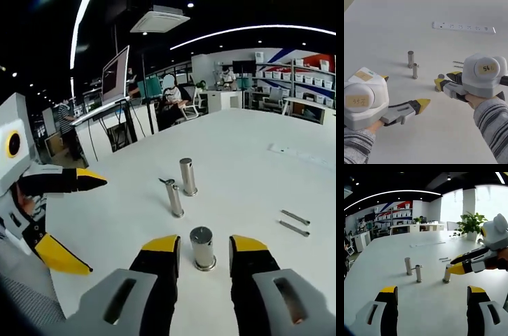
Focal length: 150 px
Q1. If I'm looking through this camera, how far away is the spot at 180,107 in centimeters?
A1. Around 223.0 cm.

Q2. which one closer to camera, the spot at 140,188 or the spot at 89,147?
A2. The spot at 140,188.

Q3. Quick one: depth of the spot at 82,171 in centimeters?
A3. Around 18.2 cm.

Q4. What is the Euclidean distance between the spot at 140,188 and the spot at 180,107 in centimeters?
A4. Around 218.9 cm.

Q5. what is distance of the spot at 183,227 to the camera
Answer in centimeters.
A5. Around 19.6 cm.

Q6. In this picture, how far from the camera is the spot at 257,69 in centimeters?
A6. Around 357.1 cm.

